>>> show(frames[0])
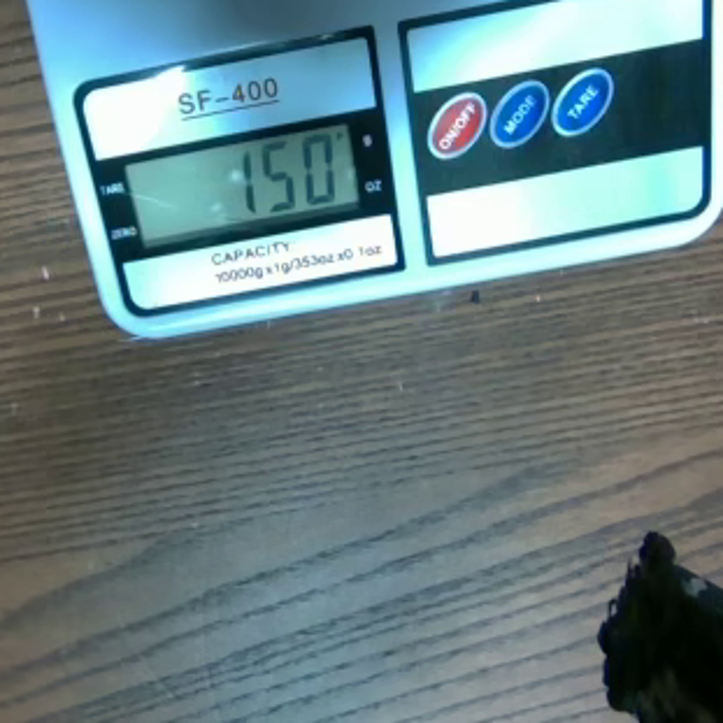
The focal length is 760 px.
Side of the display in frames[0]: left.
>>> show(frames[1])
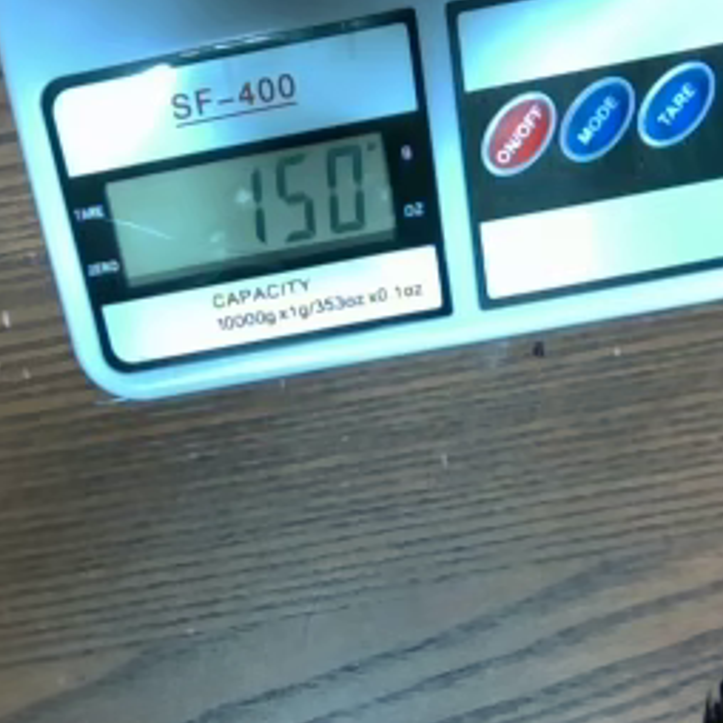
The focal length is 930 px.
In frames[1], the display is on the left.
